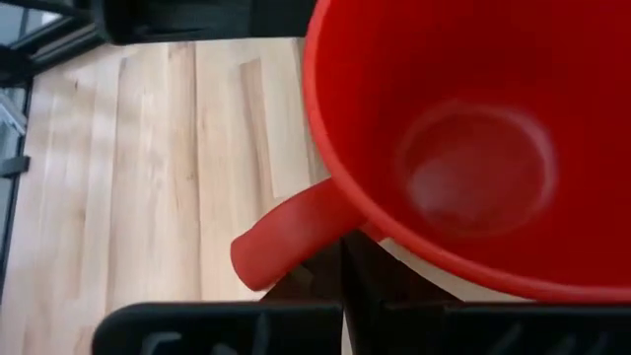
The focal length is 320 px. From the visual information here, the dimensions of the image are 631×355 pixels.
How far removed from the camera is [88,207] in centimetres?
42.6

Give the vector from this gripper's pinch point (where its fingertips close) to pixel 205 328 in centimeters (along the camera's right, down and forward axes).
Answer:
(-2.3, -0.2, -7.3)

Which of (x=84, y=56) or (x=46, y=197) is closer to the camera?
(x=46, y=197)

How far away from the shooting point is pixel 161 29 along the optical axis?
0.329ft

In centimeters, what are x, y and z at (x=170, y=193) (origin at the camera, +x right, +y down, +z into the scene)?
(-17.2, 1.7, 38.5)

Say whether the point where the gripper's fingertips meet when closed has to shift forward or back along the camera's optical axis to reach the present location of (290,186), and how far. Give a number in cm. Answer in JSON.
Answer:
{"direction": "forward", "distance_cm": 22.4}

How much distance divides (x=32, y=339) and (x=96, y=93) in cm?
34.3

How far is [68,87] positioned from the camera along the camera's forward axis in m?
0.506

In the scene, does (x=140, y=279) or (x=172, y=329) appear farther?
(x=140, y=279)

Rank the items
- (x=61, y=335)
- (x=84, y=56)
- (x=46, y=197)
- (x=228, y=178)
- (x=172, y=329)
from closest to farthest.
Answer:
(x=172, y=329) → (x=228, y=178) → (x=61, y=335) → (x=46, y=197) → (x=84, y=56)

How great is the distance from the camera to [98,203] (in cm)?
42.2

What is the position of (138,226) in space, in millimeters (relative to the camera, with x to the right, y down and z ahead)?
(-213, 57, 389)

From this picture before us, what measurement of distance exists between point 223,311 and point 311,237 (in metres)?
0.050

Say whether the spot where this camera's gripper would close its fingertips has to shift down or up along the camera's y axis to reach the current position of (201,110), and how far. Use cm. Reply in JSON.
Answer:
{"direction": "up", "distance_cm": 10.4}

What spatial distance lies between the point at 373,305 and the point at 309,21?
80mm

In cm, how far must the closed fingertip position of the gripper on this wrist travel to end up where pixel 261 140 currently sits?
26.5

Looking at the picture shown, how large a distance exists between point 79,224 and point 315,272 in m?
0.474

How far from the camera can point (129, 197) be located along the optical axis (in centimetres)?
40.5

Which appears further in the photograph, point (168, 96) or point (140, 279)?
point (168, 96)

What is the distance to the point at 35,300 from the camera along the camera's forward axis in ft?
1.373

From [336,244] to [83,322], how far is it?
43.7 centimetres

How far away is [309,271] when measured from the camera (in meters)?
0.071

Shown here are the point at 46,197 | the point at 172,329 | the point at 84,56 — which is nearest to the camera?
the point at 172,329

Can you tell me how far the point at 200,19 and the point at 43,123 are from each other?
22.38 inches

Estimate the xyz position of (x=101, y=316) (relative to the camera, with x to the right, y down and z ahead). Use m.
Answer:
(-0.251, 0.162, 0.376)

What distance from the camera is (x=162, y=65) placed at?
0.443m

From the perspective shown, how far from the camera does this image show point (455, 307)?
1.50 inches
